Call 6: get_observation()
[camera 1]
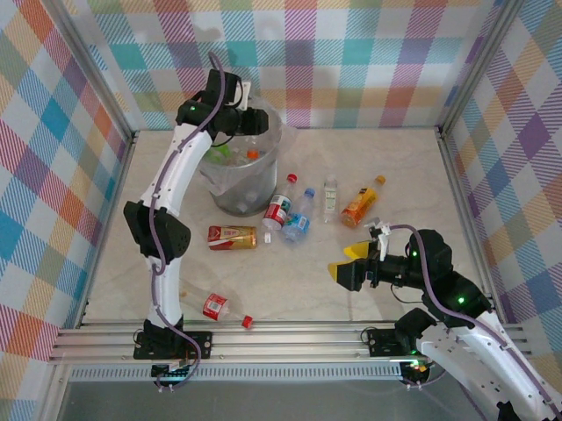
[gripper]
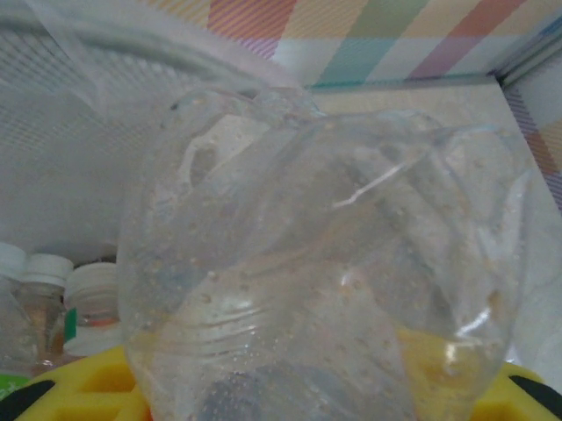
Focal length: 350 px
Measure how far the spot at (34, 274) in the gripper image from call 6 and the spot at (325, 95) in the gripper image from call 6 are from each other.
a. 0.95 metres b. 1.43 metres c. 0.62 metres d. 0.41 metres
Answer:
d. 0.41 metres
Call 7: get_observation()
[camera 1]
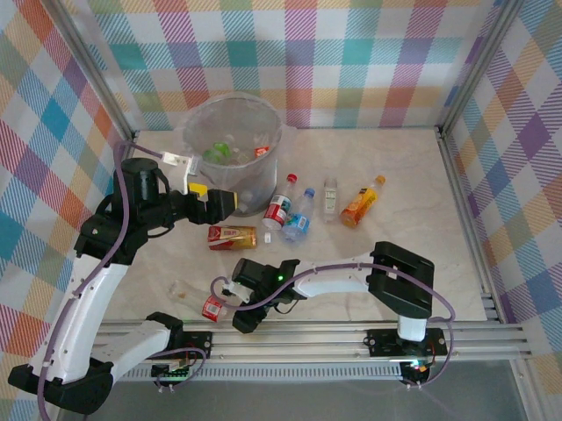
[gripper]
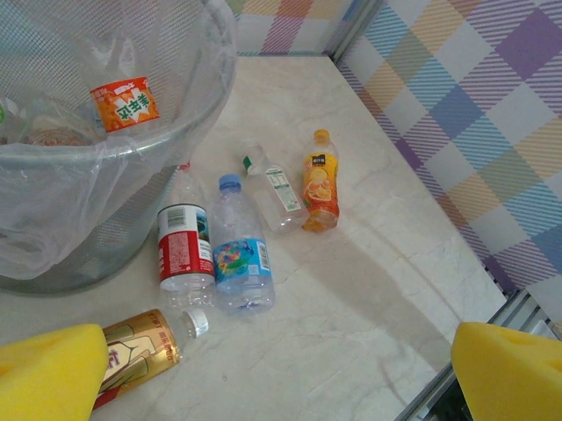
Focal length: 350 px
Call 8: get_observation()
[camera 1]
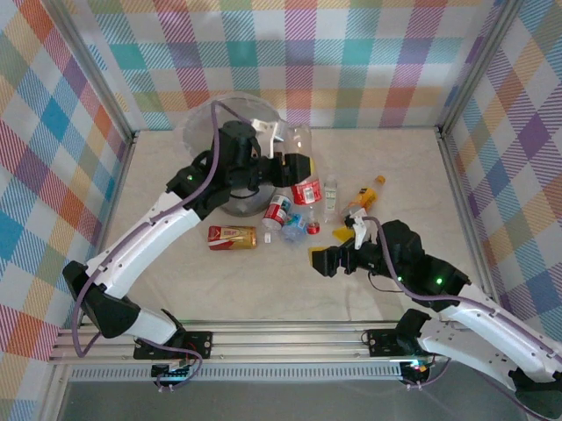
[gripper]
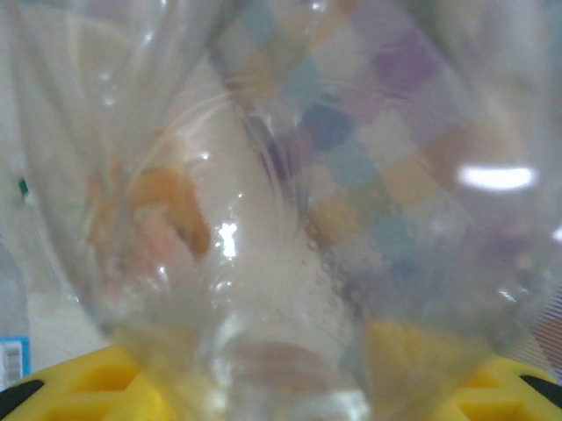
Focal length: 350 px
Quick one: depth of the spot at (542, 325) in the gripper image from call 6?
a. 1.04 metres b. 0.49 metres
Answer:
b. 0.49 metres
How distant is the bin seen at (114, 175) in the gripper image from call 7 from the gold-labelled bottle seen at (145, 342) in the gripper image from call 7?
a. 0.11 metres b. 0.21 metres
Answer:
b. 0.21 metres
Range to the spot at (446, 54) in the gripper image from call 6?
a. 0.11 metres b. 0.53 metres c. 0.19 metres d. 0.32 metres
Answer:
b. 0.53 metres
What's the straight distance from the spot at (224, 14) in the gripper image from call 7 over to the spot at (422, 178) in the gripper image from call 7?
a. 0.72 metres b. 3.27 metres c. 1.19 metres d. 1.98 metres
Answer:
a. 0.72 metres
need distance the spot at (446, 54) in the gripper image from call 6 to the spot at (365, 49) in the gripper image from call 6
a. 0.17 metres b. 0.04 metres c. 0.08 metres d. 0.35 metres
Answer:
a. 0.17 metres
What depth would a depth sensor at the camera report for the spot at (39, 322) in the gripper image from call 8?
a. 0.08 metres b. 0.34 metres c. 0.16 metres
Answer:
b. 0.34 metres
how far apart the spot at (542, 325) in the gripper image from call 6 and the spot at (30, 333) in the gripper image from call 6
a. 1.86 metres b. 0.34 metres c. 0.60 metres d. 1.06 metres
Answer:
c. 0.60 metres
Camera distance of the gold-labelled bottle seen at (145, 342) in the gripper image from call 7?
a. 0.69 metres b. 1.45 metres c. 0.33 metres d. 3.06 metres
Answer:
c. 0.33 metres
